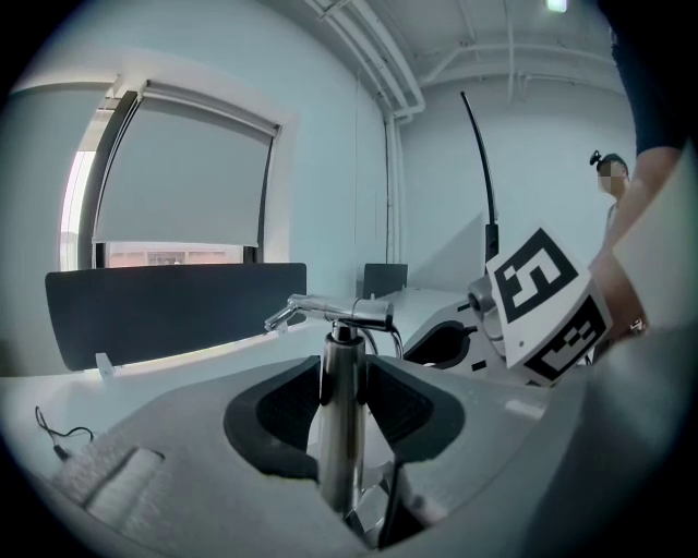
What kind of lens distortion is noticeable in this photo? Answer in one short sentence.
The photo has a strong fisheye distortion with dark, rounded corners.
How far into the scene is the spot at pixel (497, 322), counting from the camera? Report lengths in cm. Digits only.
9.8
Compute the depth of the top joint seen at (338, 314) in camera coordinates. Report lengths in cm. Digits only.
8.9
Please tell me the depth of the spot at pixel (472, 351) as seen from the camera. Report lengths in cm. Digits only.
11.5
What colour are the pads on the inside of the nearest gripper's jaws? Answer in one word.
Black
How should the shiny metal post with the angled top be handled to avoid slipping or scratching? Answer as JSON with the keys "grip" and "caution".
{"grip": "hold the upright post firmly with soft pads", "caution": "the smooth metal may slip or scratch, so avoid knocking the angled top"}
